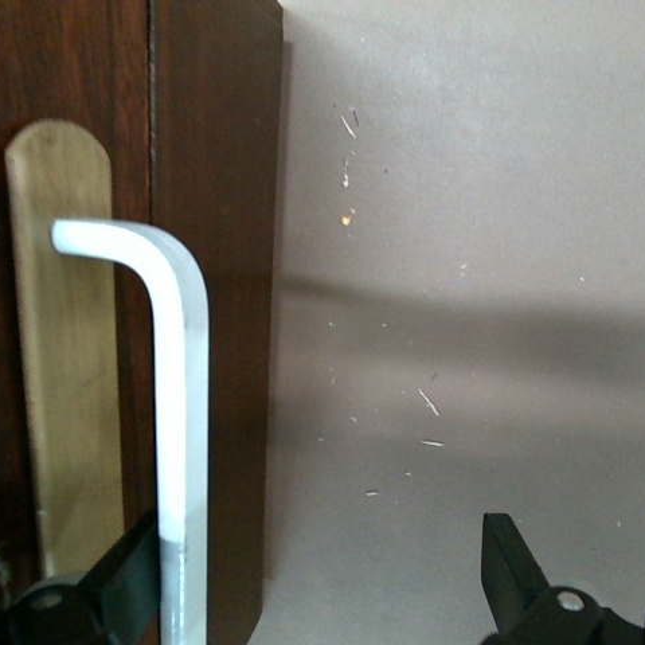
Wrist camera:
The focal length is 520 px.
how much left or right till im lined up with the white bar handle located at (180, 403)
I'd say 33 millimetres to the left.
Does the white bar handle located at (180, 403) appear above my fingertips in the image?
Yes.
